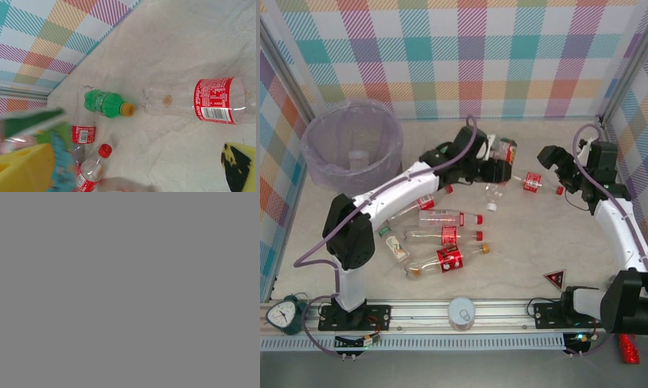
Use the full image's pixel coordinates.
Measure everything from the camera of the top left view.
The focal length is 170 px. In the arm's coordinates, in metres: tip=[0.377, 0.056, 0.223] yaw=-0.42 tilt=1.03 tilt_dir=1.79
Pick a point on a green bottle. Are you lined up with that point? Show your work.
Green bottle: at (103, 103)
Where the gripper would land, going straight down: (246, 144)
Offset right in the picture ≈ -0.260 m
Offset up in the picture ≈ 0.090 m
Picture right, in the arm's axes = (cos(yaw), sin(yaw)) = (cos(-0.42), sin(-0.42)) = (0.913, -0.408)
Picture up, in the arm's axes = (-sin(yaw), cos(yaw)) = (0.408, 0.913)
Move = offset right × picture right + offset up × picture up = -0.260 × (0.913, -0.408) + 0.090 × (0.408, 0.913) = (-0.201, 0.188) m
New position = tip + move = (0.377, 0.056) + (-0.201, 0.188) = (0.176, 0.244) m
Distance to move = √((-0.201)² + 0.188²) = 0.275 m
Lined up (within 0.02 m)? 0.275 ≥ 0.02, so no
